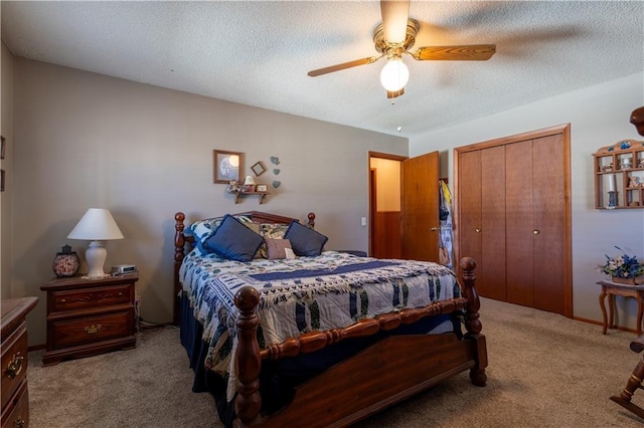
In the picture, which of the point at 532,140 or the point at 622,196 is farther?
the point at 532,140

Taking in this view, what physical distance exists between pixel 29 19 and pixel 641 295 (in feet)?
16.9

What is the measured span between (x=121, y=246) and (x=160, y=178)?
29.5 inches

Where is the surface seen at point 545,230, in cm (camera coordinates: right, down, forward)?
(259, 19, 342)

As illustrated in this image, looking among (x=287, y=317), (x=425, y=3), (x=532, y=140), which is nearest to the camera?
(x=287, y=317)

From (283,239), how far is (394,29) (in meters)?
2.00

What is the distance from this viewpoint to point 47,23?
2049 mm

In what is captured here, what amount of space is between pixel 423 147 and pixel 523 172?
1548mm

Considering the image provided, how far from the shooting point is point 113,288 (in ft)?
7.84

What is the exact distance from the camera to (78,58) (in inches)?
98.3

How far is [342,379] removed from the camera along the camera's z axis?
4.55 ft

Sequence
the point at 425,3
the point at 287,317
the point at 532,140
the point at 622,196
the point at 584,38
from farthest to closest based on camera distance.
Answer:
the point at 532,140
the point at 622,196
the point at 584,38
the point at 425,3
the point at 287,317

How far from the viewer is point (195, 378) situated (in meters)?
1.78

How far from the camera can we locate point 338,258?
2.63m

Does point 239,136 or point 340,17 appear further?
point 239,136

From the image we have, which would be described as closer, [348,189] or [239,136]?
[239,136]

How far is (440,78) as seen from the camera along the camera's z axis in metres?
2.86

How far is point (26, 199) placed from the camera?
2467 millimetres

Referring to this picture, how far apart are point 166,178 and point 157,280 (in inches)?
41.0

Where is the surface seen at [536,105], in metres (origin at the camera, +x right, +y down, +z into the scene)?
(2.52, -1.27, 3.47)

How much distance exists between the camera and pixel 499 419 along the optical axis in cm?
158

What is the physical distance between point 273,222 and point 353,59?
75.3 inches

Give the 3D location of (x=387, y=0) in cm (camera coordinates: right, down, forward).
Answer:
(35, -114, 158)
